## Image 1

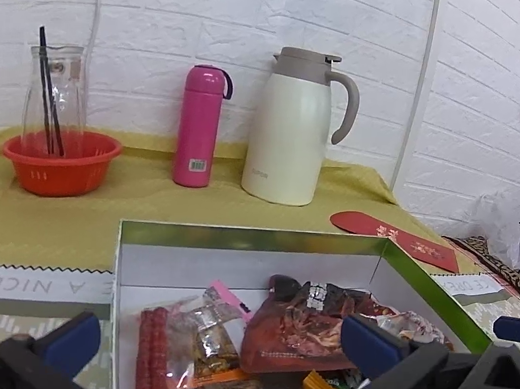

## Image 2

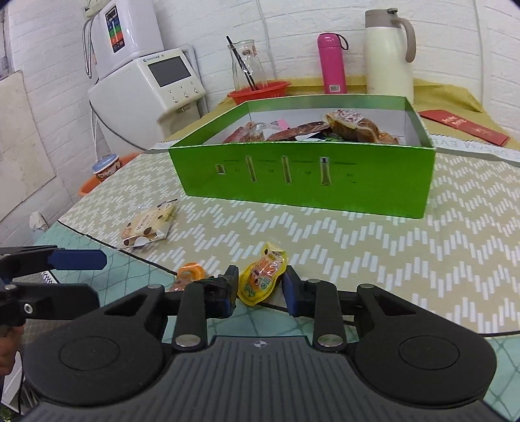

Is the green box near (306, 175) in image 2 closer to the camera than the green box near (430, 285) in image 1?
Yes
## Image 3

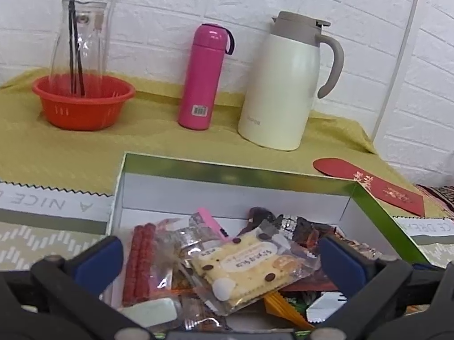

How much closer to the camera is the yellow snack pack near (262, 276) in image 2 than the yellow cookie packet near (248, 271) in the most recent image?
9.6 centimeters
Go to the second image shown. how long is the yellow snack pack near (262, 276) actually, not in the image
4.2 centimeters
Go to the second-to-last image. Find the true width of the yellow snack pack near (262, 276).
2.1 centimeters
